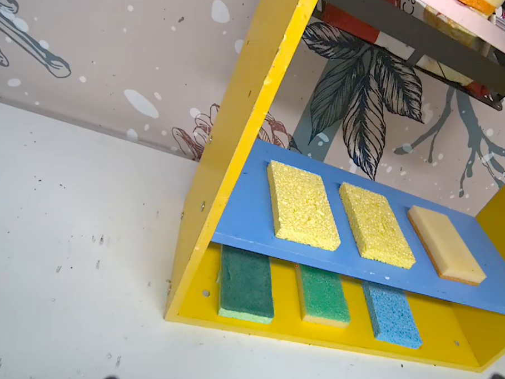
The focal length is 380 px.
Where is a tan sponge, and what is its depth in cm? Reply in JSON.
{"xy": [446, 244], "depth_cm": 52.3}
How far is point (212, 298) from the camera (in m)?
0.474
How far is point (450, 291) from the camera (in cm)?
48.3
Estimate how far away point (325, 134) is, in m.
0.766
